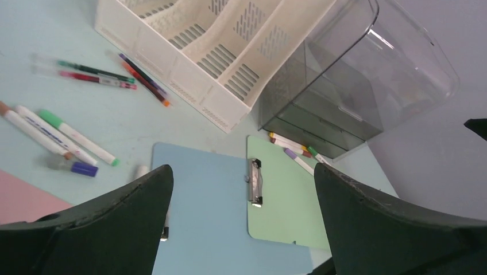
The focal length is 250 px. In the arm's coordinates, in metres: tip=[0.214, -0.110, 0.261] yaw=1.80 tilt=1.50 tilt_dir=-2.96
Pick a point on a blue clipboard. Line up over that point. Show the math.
Blue clipboard: pixel (210, 246)
Where the gripper would land: (142, 246)
Gap right in the image ≈ 0.100 m
Gap up in the image ≈ 0.010 m
Image right, in the arm's axes = (cos(yaw), sin(yaw)) = (cos(1.80), sin(1.80)) = (-0.227, 0.974)
Image up, in the arm's axes = (-sin(yaw), cos(yaw)) = (-0.974, -0.227)
Move = gap right × image right + gap up × image up = 0.100 × (-0.227, 0.974) + 0.010 × (-0.974, -0.227) = (-0.032, 0.095) m
New position = tip + move = (0.214, -0.110) + (-0.032, 0.095) = (0.182, -0.015) m
Distance to move = √((-0.032)² + 0.095²) = 0.100 m
Already lined up (within 0.02 m)? 0.100 ≥ 0.02, so no
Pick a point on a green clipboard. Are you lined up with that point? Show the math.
Green clipboard: pixel (286, 222)
Where the gripper would land: (142, 246)
Gap right in the image ≈ 0.260 m
Gap up in the image ≈ 0.072 m
Image right, in the arm's axes = (cos(yaw), sin(yaw)) = (cos(1.80), sin(1.80)) = (-0.227, 0.974)
Image up, in the arm's axes = (-sin(yaw), cos(yaw)) = (-0.974, -0.227)
Move = gap right × image right + gap up × image up = 0.260 × (-0.227, 0.974) + 0.072 × (-0.974, -0.227) = (-0.129, 0.237) m
New position = tip + move = (0.214, -0.110) + (-0.129, 0.237) = (0.085, 0.127) m
Distance to move = √((-0.129)² + 0.237²) = 0.270 m
Lined up (within 0.02 m)? 0.270 ≥ 0.02, so no
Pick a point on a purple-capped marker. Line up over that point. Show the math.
Purple-capped marker: pixel (289, 153)
Where the gripper would land: (142, 246)
Gap right in the image ≈ 0.284 m
Gap up in the image ≈ 0.234 m
Image right, in the arm's axes = (cos(yaw), sin(yaw)) = (cos(1.80), sin(1.80)) = (-0.227, 0.974)
Image up, in the arm's axes = (-sin(yaw), cos(yaw)) = (-0.974, -0.227)
Move = gap right × image right + gap up × image up = 0.284 × (-0.227, 0.974) + 0.234 × (-0.974, -0.227) = (-0.292, 0.223) m
New position = tip + move = (0.214, -0.110) + (-0.292, 0.223) = (-0.078, 0.113) m
Distance to move = √((-0.292)² + 0.223²) = 0.367 m
Already lined up (within 0.02 m)? 0.367 ≥ 0.02, so no
